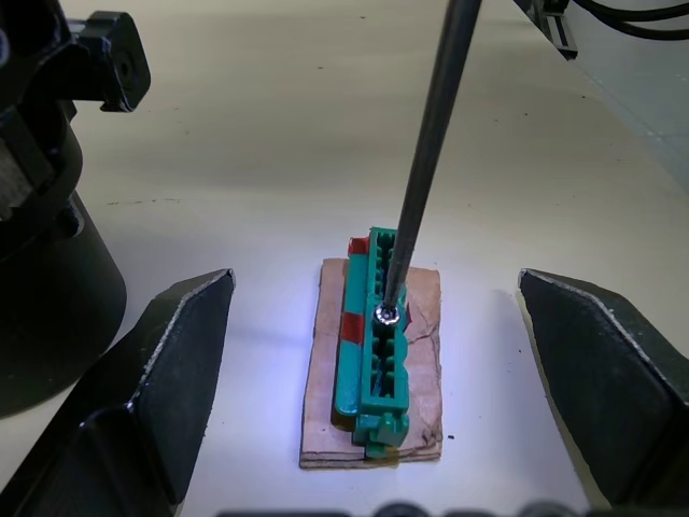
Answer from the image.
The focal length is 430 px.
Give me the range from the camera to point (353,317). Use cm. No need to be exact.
It's about 9 centimetres away.

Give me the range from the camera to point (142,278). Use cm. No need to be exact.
It's about 11 centimetres away.

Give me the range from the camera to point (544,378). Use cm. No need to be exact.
It's about 9 centimetres away.

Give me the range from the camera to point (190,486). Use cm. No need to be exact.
It's about 8 centimetres away.

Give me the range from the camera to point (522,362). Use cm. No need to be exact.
It's about 10 centimetres away.

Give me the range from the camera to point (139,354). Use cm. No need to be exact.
It's about 6 centimetres away.

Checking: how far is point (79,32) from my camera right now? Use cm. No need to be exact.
Point (79,32) sits about 6 centimetres away.

